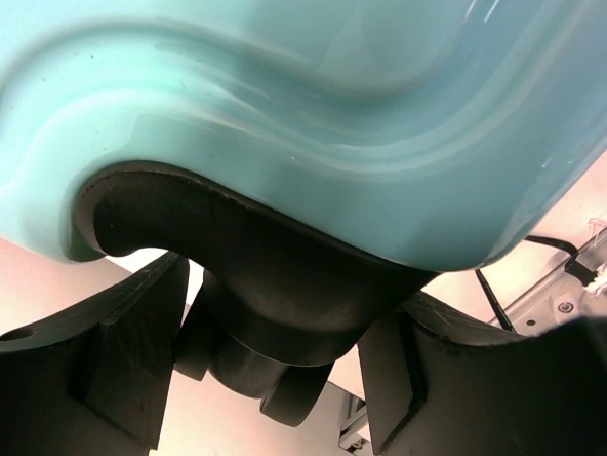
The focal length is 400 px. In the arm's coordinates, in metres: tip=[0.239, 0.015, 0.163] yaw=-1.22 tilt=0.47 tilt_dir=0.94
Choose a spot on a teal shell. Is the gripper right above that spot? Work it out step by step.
Teal shell: at (289, 97)
Where the gripper would land: (265, 259)
Offset right in the image ≈ 0.023 m
Offset up in the image ≈ 0.071 m
Image right, in the arm's axes = (cos(yaw), sin(yaw)) = (cos(-1.22), sin(-1.22)) = (0.344, -0.939)
Image up, in the arm's axes = (-sin(yaw), cos(yaw)) = (0.939, 0.344)
Move = offset right × image right + offset up × image up = 0.023 × (0.344, -0.939) + 0.071 × (0.939, 0.344) = (0.075, 0.003) m
New position = tip + move = (0.239, 0.015) + (0.075, 0.003) = (0.314, 0.018) m
Distance to move = √(0.075² + 0.003²) = 0.075 m
Lined up (within 0.02 m)? 0.075 ≥ 0.02, so no
